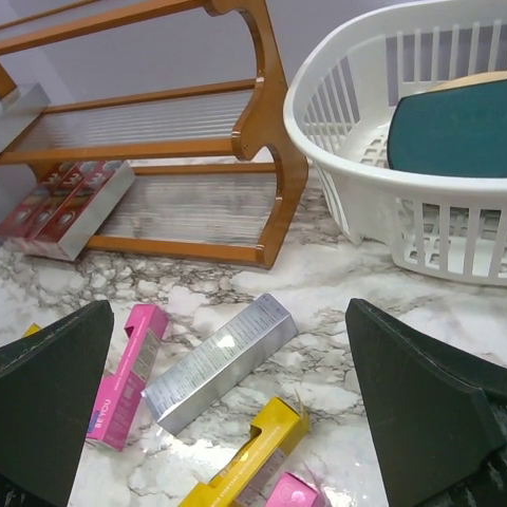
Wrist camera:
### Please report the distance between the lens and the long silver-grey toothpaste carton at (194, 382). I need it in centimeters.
Approximately 40.7 centimeters.

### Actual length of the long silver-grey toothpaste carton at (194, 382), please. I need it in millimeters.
165 millimeters or so.

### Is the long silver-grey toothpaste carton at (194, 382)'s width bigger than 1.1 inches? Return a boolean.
true

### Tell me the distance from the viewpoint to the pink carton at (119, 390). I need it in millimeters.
The camera is 432 millimeters from the pink carton at (119, 390).

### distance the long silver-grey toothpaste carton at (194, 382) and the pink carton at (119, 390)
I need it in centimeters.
Roughly 8.7 centimeters in a straight line.

